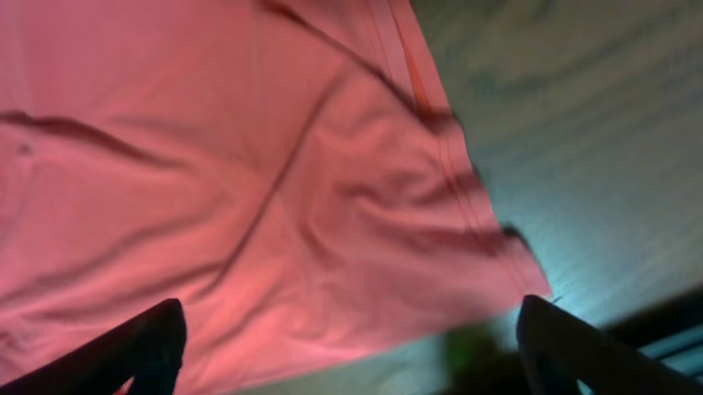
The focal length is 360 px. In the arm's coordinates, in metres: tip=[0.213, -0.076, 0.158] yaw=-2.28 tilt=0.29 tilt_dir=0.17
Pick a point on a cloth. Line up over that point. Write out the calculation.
Cloth: at (237, 177)
Going straight down, the gripper lands at: (403, 189)
Offset right in the picture ~ -0.131 m
Offset up in the picture ~ 0.002 m
Picture right, in the arm's axes = (cos(yaw), sin(yaw)) = (cos(-2.28), sin(-2.28)) = (-0.651, -0.759)
Picture up, in the arm's axes = (-sin(yaw), cos(yaw)) = (0.759, -0.651)
Move = offset right * picture right + offset up * picture up = -0.131 * (-0.651, -0.759) + 0.002 * (0.759, -0.651) = (0.087, 0.098) m
New position = tip + move = (0.213, -0.076) + (0.087, 0.098) = (0.300, 0.022) m
Length of the move = sqrt(0.087**2 + 0.098**2) = 0.131 m
Already lined up (within 0.02 m)? 0.131 >= 0.02, so no
